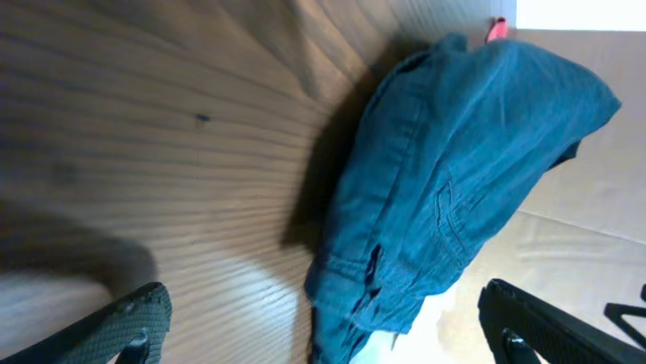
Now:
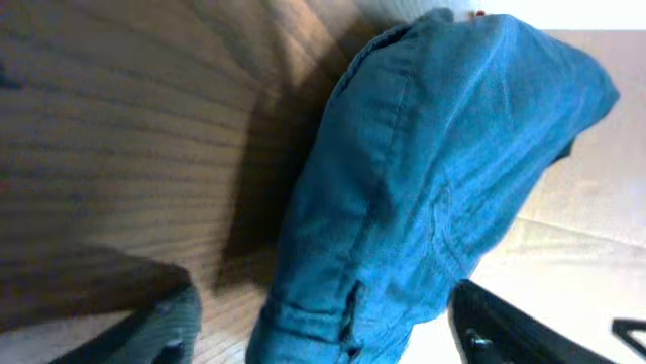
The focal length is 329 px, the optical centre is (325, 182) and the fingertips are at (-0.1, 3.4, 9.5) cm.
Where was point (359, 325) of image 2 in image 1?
[378, 278]
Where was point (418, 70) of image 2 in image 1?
[430, 94]
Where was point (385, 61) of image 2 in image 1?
[406, 85]
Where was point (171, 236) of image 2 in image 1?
[255, 205]
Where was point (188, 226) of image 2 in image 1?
[266, 200]
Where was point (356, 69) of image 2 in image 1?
[384, 90]
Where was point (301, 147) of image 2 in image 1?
[344, 150]
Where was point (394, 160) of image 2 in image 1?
[408, 160]
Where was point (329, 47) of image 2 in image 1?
[363, 72]
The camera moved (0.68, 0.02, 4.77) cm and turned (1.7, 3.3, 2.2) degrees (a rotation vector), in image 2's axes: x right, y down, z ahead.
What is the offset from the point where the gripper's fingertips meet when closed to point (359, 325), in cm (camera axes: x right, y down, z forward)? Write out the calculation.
In image 1: (378, 278)
Lens distortion: small
Without the rotation = (378, 278) rotated by (-1.7, -3.3, -2.2) degrees = (363, 286)
Disparity in y = 286 − 325 = -39 px
Pixels from centre = 286 − 182 = 104 px
Depth = (focal length × move down − pixels from centre × move ahead) / disparity = (329 × 0.02 − 104 × 4.77) / (-39) = (6.58 − 496.08) / (-39) = -489.5 / (-39) = 12.6 cm
Right of the camera = (x − centre x) × depth / focal length = (359 − 325) × 12.6 / 329 = 1.3 cm
Down from the camera = (y − centre y) × depth / focal length = (325 − 182) × 12.6 / 329 = 5.5 cm
From the fingertips = (right, down, depth) − fingertips = (1.3, 5.5, 12.6) − (-0.1, 3.4, 9.5) = (1.4, 2.1, 3.1) cm
Would closing now pinch that exact spot? no
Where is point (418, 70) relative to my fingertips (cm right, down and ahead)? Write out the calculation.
In image 1: (430, 94)
Lens distortion: small
Without the rotation = (430, 94) rotated by (-1.7, -3.3, -2.2) degrees = (406, 102)
Disparity in y = 102 − 70 = 32 px
Pixels from centre = 102 − 182 = -80 px
Depth = (focal length × move down − pixels from centre × move ahead) / disparity = (329 × 0.02 − (-80) × 4.77) / 32 = (6.58 − (-381.6)) / 32 = 388.18 / 32 = 12.1 cm
Right of the camera = (x − centre x) × depth / focal length = (418 − 325) × 12.1 / 329 = 3.4 cm
Down from the camera = (y − centre y) × depth / focal length = (70 − 182) × 12.1 / 329 = -4.1 cm
From the fingertips = (right, down, depth) − fingertips = (3.4, -4.1, 12.1) − (-0.1, 3.4, 9.5) = (3.5, -7.5, 2.6) cm
Would closing now pinch that exact spot? no
